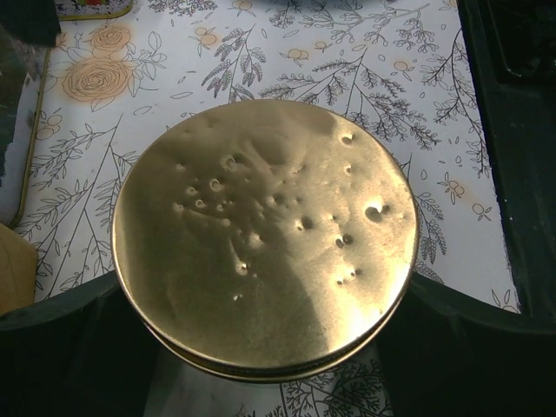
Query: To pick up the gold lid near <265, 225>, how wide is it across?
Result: ~7.7 cm
